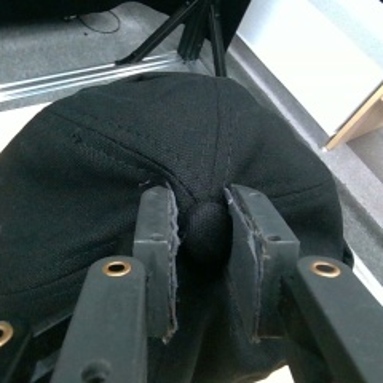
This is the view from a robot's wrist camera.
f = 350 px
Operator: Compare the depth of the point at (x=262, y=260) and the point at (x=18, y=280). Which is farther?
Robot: The point at (x=18, y=280)
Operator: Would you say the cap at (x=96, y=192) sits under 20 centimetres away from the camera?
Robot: Yes
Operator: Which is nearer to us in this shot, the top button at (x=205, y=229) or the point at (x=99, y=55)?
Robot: The top button at (x=205, y=229)
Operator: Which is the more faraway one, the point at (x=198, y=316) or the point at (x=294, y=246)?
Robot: The point at (x=198, y=316)
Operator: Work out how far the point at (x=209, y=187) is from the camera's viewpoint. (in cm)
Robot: About 11.1 centimetres
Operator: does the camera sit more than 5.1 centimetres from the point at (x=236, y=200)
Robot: Yes
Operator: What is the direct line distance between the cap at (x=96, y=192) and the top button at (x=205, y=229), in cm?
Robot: About 4.1 centimetres
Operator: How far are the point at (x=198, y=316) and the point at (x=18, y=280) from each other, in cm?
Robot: About 6.5 centimetres
